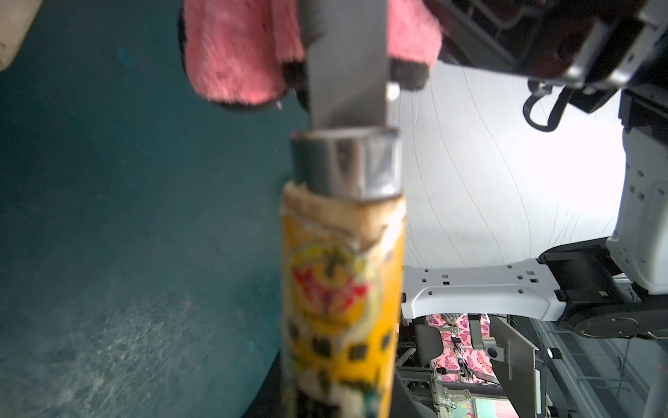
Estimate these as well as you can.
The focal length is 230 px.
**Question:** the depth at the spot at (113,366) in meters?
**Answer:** Roughly 0.149 metres from the viewpoint.

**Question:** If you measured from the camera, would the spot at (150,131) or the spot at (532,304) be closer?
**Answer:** The spot at (150,131) is closer.

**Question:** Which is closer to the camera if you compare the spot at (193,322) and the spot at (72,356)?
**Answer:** The spot at (72,356) sits closer.

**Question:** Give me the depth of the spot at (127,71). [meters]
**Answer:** I'd estimate 0.183 metres.

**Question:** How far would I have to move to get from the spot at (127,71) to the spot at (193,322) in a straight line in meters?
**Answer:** Looks like 0.198 metres.

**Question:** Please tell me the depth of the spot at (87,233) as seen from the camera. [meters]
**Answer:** 0.147 metres from the camera.

